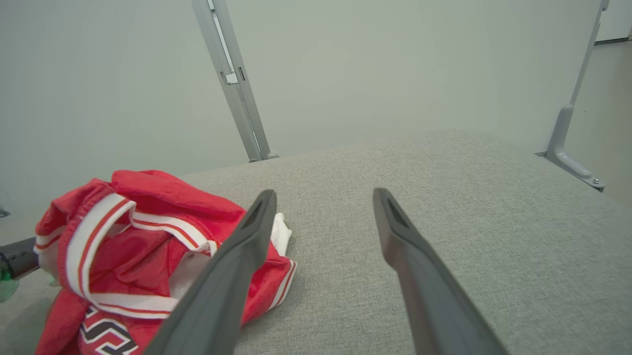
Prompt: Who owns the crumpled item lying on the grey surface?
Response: I can't tell from the photo who it belongs to.

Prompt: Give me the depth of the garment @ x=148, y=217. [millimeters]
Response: 196mm, roughly.

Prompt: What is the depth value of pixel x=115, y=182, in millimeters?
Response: That's 192mm.

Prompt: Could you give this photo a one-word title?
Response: Crumpled

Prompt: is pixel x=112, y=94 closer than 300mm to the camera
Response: Nope.

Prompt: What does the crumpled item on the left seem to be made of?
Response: It seems to be made of soft fabric.

